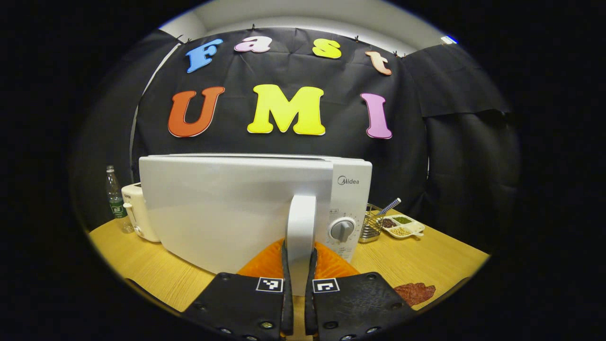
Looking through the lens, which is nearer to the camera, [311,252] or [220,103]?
[311,252]

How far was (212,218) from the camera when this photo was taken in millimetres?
134

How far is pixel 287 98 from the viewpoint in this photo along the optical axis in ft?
1.99

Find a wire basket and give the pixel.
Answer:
[370,228]

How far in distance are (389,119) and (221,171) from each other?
827mm

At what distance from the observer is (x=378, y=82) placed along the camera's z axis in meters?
0.64

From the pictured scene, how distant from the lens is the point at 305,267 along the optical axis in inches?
4.17

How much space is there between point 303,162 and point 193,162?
112 millimetres

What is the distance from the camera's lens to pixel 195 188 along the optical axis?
129 mm

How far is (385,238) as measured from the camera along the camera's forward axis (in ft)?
1.13

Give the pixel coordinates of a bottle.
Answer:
(113, 199)

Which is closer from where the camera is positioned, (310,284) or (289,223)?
(310,284)

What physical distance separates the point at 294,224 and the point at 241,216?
2.27 inches

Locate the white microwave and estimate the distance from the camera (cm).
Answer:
(227, 208), 13.1 cm

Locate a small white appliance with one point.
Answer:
(135, 213)

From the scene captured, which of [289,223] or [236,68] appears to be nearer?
[289,223]

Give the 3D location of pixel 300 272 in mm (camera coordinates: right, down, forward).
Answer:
(0, 98, 107)

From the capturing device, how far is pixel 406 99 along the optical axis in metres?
0.66

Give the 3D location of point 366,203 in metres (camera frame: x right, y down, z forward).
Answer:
(0.096, 0.049, 0.201)

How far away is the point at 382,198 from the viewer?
0.68 m

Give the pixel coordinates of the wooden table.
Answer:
[426, 260]

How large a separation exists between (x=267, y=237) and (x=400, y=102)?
0.99m
